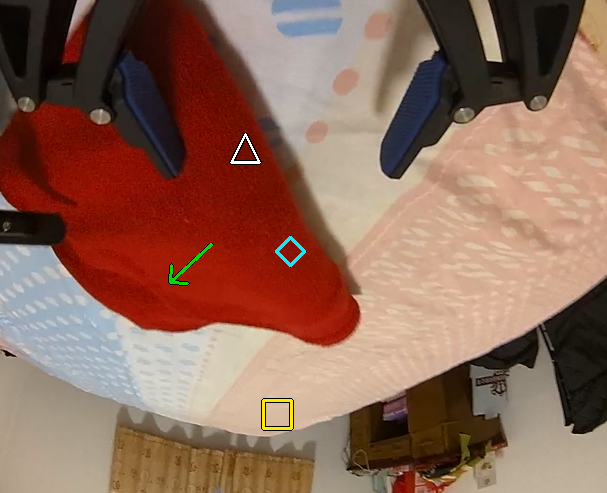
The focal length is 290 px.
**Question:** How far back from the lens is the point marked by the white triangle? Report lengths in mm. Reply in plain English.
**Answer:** The point marked by the white triangle is at a depth of 111mm.

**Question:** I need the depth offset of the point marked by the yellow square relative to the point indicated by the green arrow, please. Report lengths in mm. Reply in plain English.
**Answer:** The difference in camera distance, the point marked by the yellow square minus the point indicated by the green arrow, is 544mm.

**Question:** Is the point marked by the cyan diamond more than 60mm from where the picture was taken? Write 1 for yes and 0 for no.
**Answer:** 1

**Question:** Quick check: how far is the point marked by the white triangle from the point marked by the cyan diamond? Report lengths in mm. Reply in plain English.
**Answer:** The actual distance between the point marked by the white triangle and the point marked by the cyan diamond is close to 58mm.

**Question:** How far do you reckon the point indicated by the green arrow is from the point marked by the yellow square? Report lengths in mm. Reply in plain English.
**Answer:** From the point indicated by the green arrow to the point marked by the yellow square it is 706mm.

